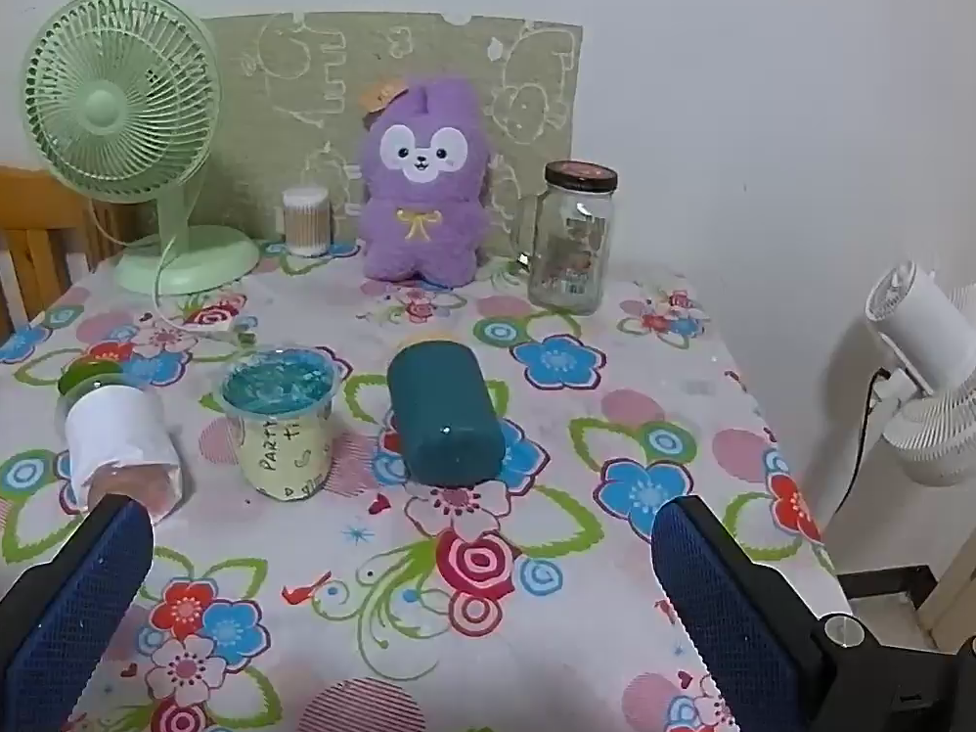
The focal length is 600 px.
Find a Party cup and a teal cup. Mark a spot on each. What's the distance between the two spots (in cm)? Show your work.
Party cup: pixel (286, 423), depth ≈ 33.8 cm
Teal cup: pixel (442, 413), depth ≈ 37.0 cm
Offset across the image ≈ 9.1 cm
Depth offset = 37.0 − 33.8 = 3.2 cm
Distance = √(offset across the image² + depth offset²) = √(9.1² + 3.2²) = 9.6 cm
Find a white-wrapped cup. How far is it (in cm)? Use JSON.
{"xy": [122, 445], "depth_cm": 31.6}
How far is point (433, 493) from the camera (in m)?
0.375
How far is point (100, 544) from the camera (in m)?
0.085
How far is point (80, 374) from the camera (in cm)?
41.0
